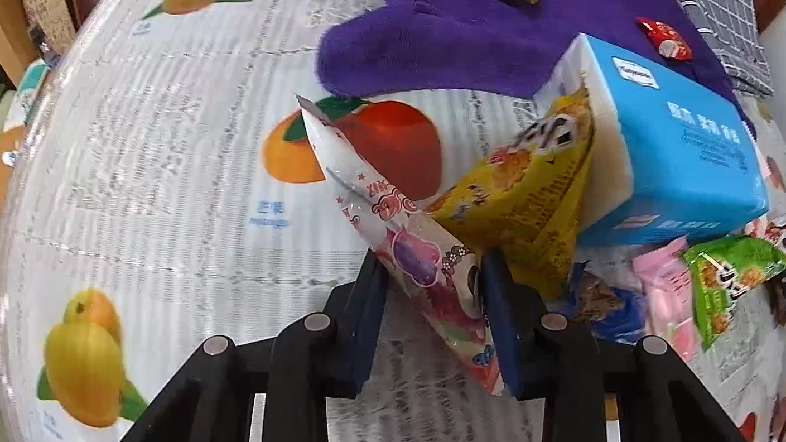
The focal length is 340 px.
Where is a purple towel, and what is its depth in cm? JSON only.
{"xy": [440, 33], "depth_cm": 15.1}
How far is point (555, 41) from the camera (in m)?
0.228
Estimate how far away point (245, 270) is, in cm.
11.5
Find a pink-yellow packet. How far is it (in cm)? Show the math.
Location: (425, 259)
Endpoints: (379, 260), (431, 219)
Apparent size = √((431 − 379)² + (260 − 219)²) = 66 px
Physical size ≈ 2.1 cm
Depth = focal length × physical size ÷ apparent size = 340 × 2.1 ÷ 66 = 10.8 cm
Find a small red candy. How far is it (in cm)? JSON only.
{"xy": [667, 40], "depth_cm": 26.7}
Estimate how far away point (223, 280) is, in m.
0.110
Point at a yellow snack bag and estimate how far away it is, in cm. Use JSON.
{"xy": [518, 201], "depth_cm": 11.7}
